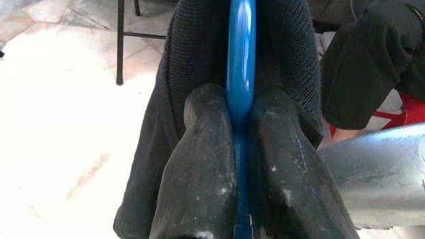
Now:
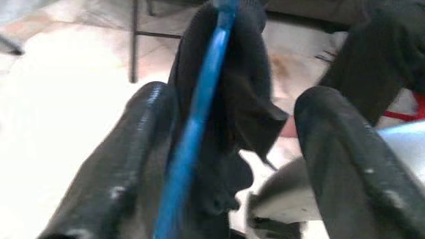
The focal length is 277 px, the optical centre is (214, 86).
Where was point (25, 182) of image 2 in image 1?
[5, 190]
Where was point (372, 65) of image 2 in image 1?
[360, 66]
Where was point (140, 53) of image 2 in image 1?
[127, 54]
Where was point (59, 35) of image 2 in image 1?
[42, 36]
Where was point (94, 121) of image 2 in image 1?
[79, 124]
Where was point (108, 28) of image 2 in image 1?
[94, 28]
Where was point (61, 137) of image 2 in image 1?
[45, 142]
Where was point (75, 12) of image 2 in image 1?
[59, 12]
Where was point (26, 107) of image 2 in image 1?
[8, 111]
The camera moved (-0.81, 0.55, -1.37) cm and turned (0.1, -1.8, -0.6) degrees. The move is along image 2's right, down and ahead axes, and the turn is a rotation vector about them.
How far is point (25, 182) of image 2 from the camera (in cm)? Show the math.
In image 1: (5, 190)
Lens distortion: small
With the camera's turn undone = (5, 190) rotated by (-0.1, 1.8, 0.6) degrees = (17, 186)
Parallax in x = 17 - 25 = -8 px, too small to triangulate
Estimated depth ≈ 72.9 cm
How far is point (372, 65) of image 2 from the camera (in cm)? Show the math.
In image 1: (360, 66)
Lens distortion: small
With the camera's turn undone = (360, 66) rotated by (-0.1, 1.8, 0.6) degrees = (371, 68)
Parallax in y = 68 - 65 = 3 px, too small to triangulate
Estimated depth ≈ 62.2 cm
